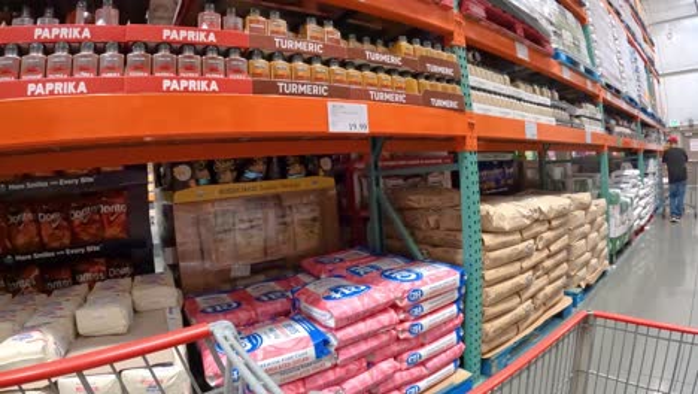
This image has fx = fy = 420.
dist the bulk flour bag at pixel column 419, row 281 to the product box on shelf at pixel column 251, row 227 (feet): 3.0
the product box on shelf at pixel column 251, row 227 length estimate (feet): 2.8
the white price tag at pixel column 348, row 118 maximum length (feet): 0.5
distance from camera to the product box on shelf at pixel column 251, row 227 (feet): 7.1
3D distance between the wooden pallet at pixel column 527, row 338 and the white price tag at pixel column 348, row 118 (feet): 6.3
